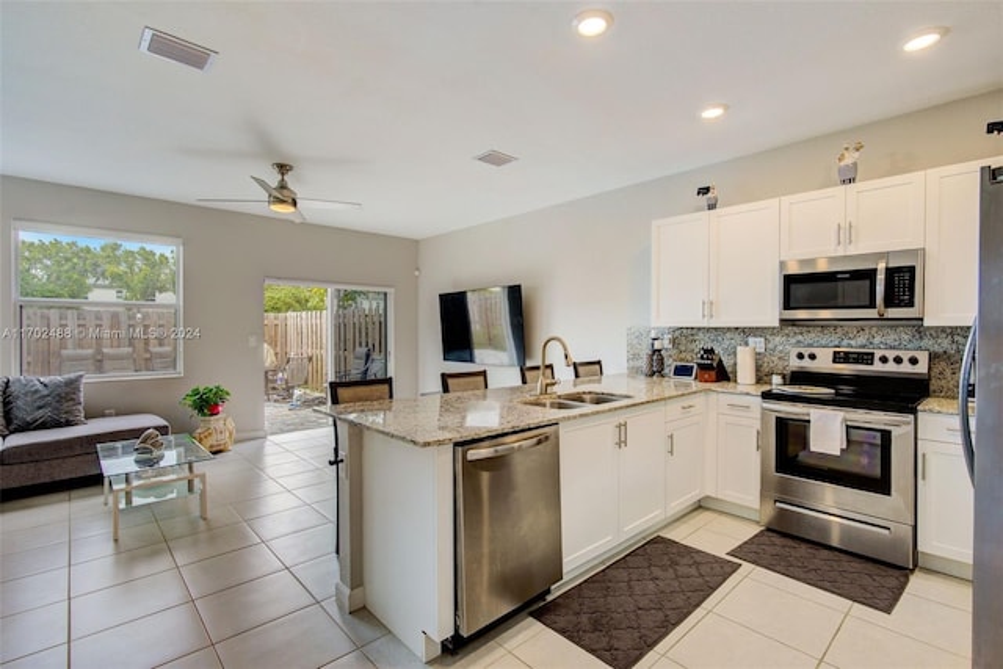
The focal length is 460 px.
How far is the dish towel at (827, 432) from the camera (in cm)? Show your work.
Edges: (827, 409), (828, 455)
Real size: about 27.3 cm
Size in the image = sqrt((828 - 827)^2 + (455 - 409)^2) = 46 px
Depth = focal length * real size / size in the image = 460 * 27.3 / 46 = 273.0 cm
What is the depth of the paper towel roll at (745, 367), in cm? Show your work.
Edges: (745, 345), (746, 385)
Real size: about 30.6 cm
Size in the image = sqrt((746 - 745)^2 + (385 - 345)^2) = 40 px
Depth = focal length * real size / size in the image = 460 * 30.6 / 40 = 351.9 cm
